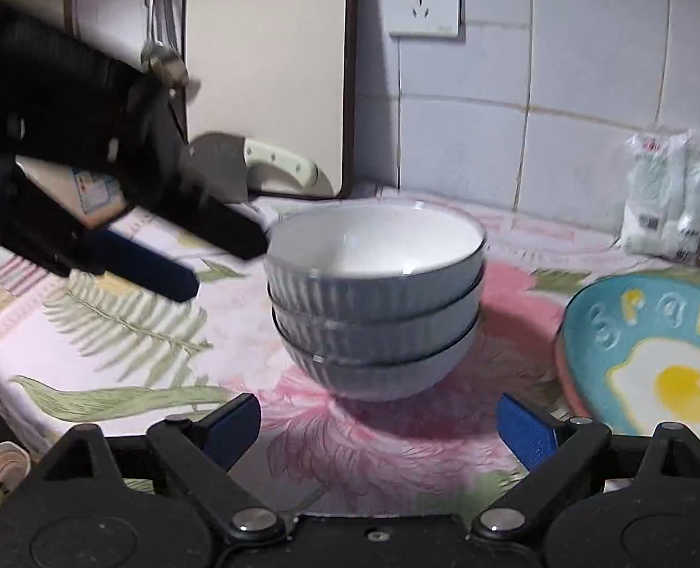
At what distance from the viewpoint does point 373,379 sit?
0.638ft

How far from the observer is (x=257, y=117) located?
1.645ft

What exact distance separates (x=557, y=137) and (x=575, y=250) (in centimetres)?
13.1

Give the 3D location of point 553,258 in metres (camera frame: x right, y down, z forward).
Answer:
(0.198, -0.026, 0.375)

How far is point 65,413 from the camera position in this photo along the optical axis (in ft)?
0.796

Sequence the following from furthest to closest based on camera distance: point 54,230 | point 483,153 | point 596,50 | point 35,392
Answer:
1. point 483,153
2. point 596,50
3. point 35,392
4. point 54,230

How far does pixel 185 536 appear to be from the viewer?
4.9 centimetres

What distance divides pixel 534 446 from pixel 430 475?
11.5 cm

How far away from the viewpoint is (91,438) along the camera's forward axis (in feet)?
0.248

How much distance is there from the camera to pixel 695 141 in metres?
0.303

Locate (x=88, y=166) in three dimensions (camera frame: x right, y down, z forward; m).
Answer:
(-0.075, -0.034, 0.100)

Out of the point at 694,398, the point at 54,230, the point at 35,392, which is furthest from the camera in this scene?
the point at 35,392

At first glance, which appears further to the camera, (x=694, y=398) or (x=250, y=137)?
(x=250, y=137)

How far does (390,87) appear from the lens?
461 mm

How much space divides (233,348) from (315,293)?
0.145m

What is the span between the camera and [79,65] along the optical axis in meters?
0.080

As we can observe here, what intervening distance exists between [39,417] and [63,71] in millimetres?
275

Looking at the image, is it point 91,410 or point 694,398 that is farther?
point 91,410

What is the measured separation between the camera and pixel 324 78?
1.457 feet

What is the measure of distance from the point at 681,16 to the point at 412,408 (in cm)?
46.6

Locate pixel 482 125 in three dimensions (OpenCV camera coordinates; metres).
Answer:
(0.148, -0.183, 0.439)

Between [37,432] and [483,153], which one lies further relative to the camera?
[483,153]

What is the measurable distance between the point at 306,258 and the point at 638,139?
1.153 ft
